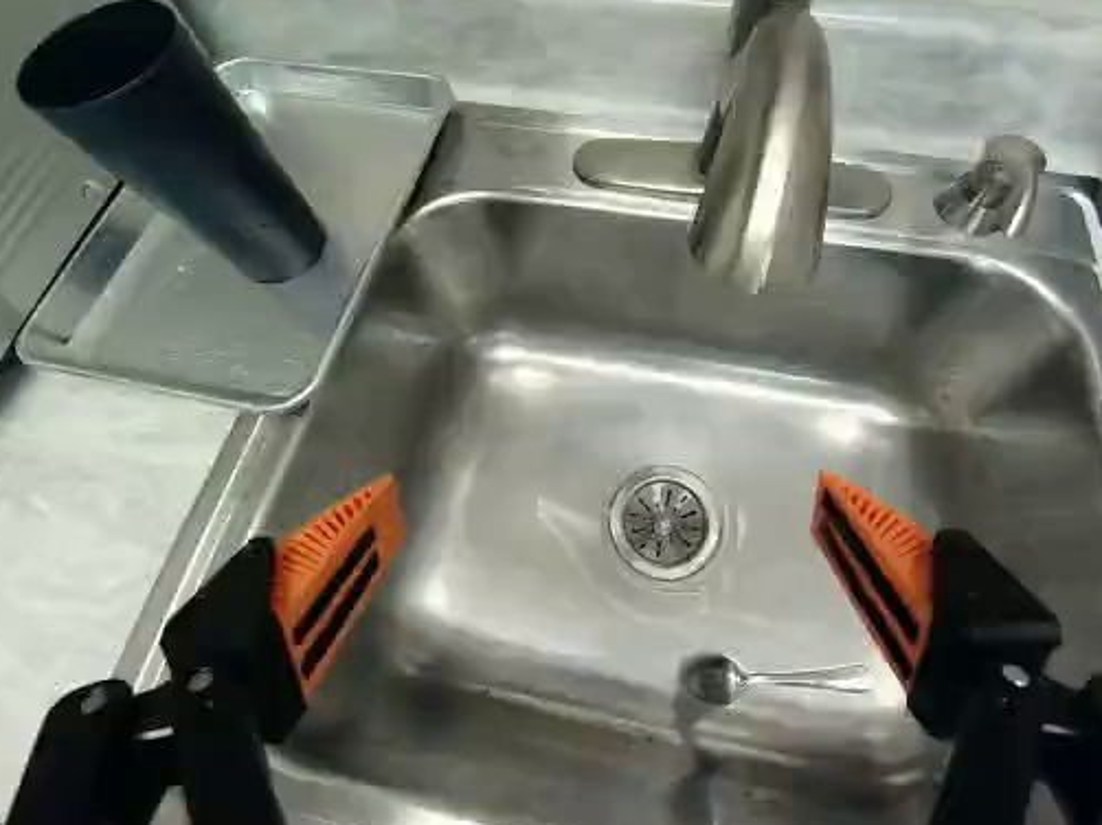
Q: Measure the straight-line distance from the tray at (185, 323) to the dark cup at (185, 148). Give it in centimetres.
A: Approximately 15.6 centimetres
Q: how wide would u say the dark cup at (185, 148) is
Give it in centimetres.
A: Approximately 7.8 centimetres
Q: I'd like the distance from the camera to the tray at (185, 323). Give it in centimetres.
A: Approximately 39.2 centimetres
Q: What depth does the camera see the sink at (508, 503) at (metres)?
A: Approximately 0.544 metres
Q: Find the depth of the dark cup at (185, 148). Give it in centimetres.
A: Approximately 29.2 centimetres
